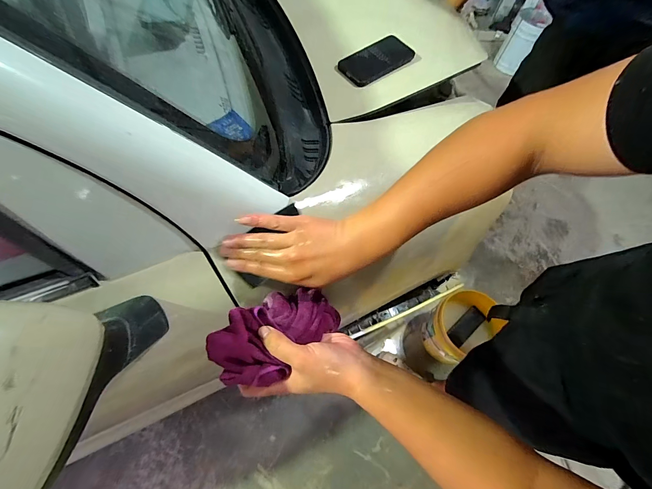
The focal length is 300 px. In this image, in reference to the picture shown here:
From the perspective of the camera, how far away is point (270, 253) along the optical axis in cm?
37.8

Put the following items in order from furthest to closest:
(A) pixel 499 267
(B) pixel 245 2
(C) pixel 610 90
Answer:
(A) pixel 499 267 → (B) pixel 245 2 → (C) pixel 610 90

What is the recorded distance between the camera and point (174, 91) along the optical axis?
48.5cm

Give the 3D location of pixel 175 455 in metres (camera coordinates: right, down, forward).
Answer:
(-0.512, 0.717, 1.031)

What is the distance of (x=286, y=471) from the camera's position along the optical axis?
3.395 ft

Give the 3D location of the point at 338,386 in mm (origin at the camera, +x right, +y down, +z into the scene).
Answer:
(14, 158, 338)

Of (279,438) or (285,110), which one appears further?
(279,438)

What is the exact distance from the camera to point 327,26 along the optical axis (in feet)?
3.64

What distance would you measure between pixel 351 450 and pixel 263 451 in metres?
0.31

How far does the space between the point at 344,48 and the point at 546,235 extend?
128.1 centimetres

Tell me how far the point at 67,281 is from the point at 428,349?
1.19 meters

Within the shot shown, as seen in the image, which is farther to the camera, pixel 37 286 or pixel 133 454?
pixel 133 454

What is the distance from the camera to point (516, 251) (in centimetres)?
148.2

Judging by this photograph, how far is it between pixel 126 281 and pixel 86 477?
3.462ft

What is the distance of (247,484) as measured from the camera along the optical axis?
1006 mm

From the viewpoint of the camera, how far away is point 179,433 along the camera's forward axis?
1058mm

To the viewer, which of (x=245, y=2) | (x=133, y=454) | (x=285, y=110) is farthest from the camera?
(x=133, y=454)

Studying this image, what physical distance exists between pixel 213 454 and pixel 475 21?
3.05m

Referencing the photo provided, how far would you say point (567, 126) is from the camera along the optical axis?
0.29 m

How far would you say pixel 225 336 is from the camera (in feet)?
1.08

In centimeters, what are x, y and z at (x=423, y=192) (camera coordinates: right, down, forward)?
(10.9, -5.9, 34.0)

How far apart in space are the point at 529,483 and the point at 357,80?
638 millimetres

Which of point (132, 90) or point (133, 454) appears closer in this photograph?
point (132, 90)
